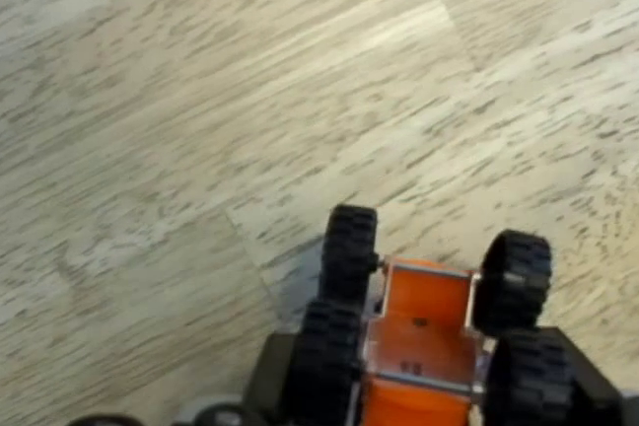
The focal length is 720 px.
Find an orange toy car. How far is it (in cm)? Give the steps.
Position in the image: (390, 353)
Edge pixels: (299, 332), (484, 383)
Span in the image = √((484 − 299)² + (383 − 332)²) = 192 px
Real span ≈ 3.9 cm
Distance = focal length × real span ÷ span in the image = 720 × 3.9 ÷ 192 = 14.6 cm
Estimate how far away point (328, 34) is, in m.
0.202
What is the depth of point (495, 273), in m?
0.161
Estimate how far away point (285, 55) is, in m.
0.202
